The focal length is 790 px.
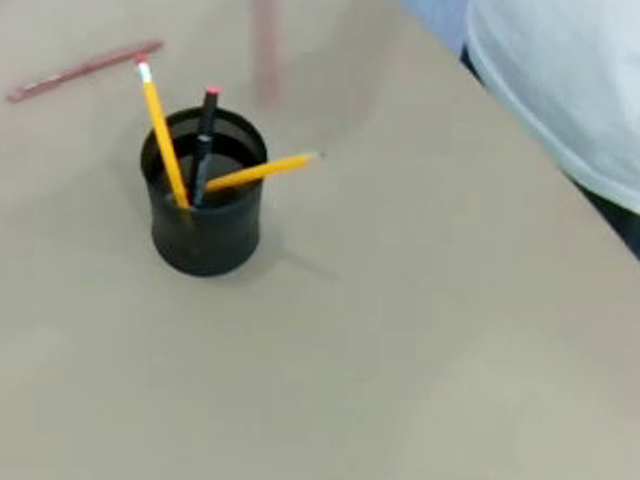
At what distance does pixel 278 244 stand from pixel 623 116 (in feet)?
1.200

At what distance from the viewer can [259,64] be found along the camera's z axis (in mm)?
677

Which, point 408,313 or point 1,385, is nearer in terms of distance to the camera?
point 1,385

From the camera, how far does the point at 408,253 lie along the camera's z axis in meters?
0.608

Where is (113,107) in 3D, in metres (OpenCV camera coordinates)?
(-0.169, -0.113, 0.639)

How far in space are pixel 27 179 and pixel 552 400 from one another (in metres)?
0.441

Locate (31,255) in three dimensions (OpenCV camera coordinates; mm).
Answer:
(-217, 8, 570)

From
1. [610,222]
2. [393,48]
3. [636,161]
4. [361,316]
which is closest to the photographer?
[361,316]

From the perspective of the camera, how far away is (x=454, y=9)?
2.061 metres

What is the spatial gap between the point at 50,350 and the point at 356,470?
233 mm

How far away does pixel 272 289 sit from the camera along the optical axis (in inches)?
22.80

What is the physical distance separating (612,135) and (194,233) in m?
0.445

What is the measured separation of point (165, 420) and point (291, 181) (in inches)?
8.42

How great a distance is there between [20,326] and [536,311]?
39.0cm

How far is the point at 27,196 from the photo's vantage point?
59.3 cm

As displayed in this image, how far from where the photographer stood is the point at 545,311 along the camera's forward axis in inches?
23.55

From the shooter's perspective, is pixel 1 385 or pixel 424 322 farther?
pixel 424 322

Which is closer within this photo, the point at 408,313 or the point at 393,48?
the point at 408,313

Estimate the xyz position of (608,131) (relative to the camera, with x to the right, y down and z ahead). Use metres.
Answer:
(0.285, -0.112, 0.745)

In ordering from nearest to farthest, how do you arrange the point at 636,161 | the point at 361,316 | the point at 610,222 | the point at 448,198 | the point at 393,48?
the point at 361,316 → the point at 448,198 → the point at 393,48 → the point at 636,161 → the point at 610,222

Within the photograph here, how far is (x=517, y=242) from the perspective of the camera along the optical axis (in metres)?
0.624

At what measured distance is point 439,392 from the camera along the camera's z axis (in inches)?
21.98

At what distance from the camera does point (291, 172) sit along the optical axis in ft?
2.062
